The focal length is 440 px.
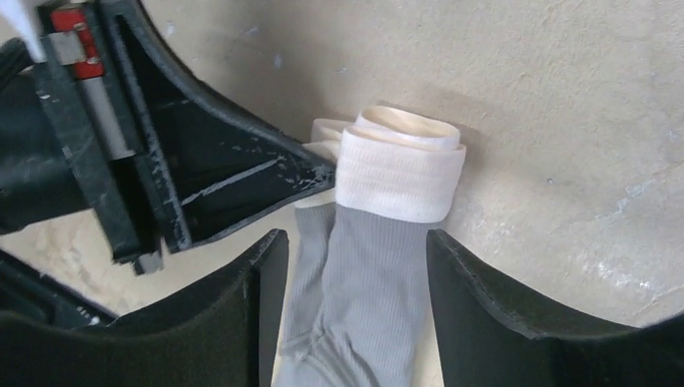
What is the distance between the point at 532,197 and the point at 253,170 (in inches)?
5.27

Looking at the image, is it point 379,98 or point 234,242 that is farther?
point 234,242

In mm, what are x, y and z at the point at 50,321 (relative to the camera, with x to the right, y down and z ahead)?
(-242, 107, 368)

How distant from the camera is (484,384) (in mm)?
79

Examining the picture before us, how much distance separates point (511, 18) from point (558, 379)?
0.177 m

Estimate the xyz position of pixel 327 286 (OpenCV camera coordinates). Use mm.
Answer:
(-8, 55, 255)

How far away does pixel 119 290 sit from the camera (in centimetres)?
33.8

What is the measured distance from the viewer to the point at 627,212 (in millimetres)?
194

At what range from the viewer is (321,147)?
0.215 m

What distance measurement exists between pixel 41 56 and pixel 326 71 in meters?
0.126

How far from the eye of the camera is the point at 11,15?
13.0 centimetres

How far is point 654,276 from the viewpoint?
0.198 m

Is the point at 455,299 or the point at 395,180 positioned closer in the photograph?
the point at 455,299

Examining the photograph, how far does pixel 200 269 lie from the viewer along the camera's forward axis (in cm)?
30.2

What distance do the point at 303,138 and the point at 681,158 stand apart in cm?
18.1

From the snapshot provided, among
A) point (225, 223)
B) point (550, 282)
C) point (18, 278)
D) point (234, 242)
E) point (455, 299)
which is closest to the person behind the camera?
point (455, 299)

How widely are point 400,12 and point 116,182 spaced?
14.4 centimetres

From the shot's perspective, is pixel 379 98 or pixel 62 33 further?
pixel 379 98

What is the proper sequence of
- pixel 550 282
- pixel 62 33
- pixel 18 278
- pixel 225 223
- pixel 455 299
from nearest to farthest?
pixel 455 299 < pixel 62 33 < pixel 225 223 < pixel 550 282 < pixel 18 278

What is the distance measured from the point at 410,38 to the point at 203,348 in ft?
0.583

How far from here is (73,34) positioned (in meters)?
0.136

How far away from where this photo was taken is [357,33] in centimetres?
21.5

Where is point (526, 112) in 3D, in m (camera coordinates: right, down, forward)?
(0.086, -0.038, 0.198)
